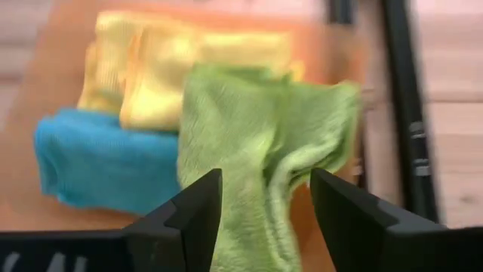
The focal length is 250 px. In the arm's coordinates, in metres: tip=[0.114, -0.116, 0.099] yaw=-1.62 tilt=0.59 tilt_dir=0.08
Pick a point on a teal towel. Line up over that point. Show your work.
Teal towel: at (90, 159)
Where the gripper would land: (269, 182)
Error right in the image ≈ -0.134 m
Error up in the image ≈ 0.018 m
Image right, in the arm's axes = (cos(yaw), sin(yaw)) = (cos(-1.62), sin(-1.62)) = (-0.049, -0.999)
Image up, in the arm's axes = (-sin(yaw), cos(yaw)) = (0.999, -0.049)
Move = error right × image right + error up × image up = -0.134 × (-0.049, -0.999) + 0.018 × (0.999, -0.049) = (0.025, 0.133) m
New position = tip + move = (0.114, -0.116) + (0.025, 0.133) = (0.139, 0.017) m
Length of the move = √(0.025² + 0.133²) = 0.135 m
Lined up before moving (within 0.02 m)? 0.135 ≥ 0.02, so no
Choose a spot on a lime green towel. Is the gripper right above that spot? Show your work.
Lime green towel: at (256, 136)
Where the gripper would land: (269, 182)
Error right in the image ≈ -0.007 m
Error up in the image ≈ 0.028 m
Image right, in the arm's axes = (cos(yaw), sin(yaw)) = (cos(-1.62), sin(-1.62)) = (-0.049, -0.999)
Image up, in the arm's axes = (-sin(yaw), cos(yaw)) = (0.999, -0.049)
Move = error right × image right + error up × image up = -0.007 × (-0.049, -0.999) + 0.028 × (0.999, -0.049) = (0.028, 0.006) m
New position = tip + move = (0.114, -0.116) + (0.028, 0.006) = (0.142, -0.110) m
Length of the move = √(0.028² + 0.006²) = 0.029 m
Lined up (within 0.02 m)? 0.029 ≥ 0.02, so no
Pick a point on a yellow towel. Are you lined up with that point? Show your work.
Yellow towel: at (151, 68)
Where the gripper would land: (269, 182)
Error right in the image ≈ -0.088 m
Error up in the image ≈ 0.088 m
Image right, in the arm's axes = (cos(yaw), sin(yaw)) = (cos(-1.62), sin(-1.62)) = (-0.049, -0.999)
Image up, in the arm's axes = (-sin(yaw), cos(yaw)) = (0.999, -0.049)
Move = error right × image right + error up × image up = -0.088 × (-0.049, -0.999) + 0.088 × (0.999, -0.049) = (0.092, 0.084) m
New position = tip + move = (0.114, -0.116) + (0.092, 0.084) = (0.206, -0.032) m
Length of the move = √(0.092² + 0.084²) = 0.125 m
Lined up (within 0.02 m)? 0.125 ≥ 0.02, so no
